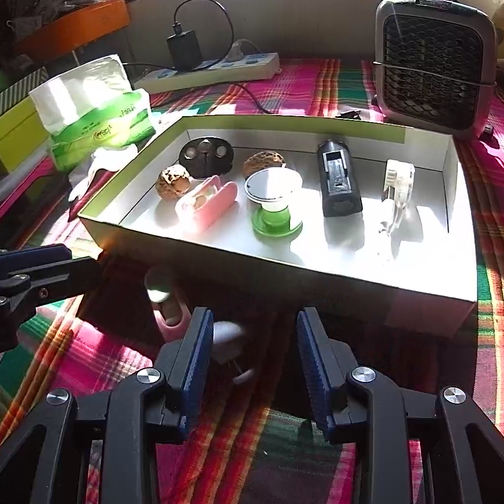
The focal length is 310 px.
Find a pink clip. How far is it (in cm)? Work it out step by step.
Location: (208, 202)
Edges: (179, 223), (234, 183)
Size in pixels = sqrt((234 - 179)^2 + (223 - 183)^2) = 68 px
Physical size: about 4.8 cm
Depth = focal length * physical size / size in pixels = 310 * 4.8 / 68 = 21.9 cm
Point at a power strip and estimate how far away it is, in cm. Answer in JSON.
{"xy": [261, 66], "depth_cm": 40.6}
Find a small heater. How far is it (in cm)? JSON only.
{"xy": [434, 47], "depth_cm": 19.1}
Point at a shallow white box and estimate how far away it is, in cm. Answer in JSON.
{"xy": [300, 274], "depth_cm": 13.6}
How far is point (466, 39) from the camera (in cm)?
16.6
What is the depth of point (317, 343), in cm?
9.3
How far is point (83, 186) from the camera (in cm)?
27.3
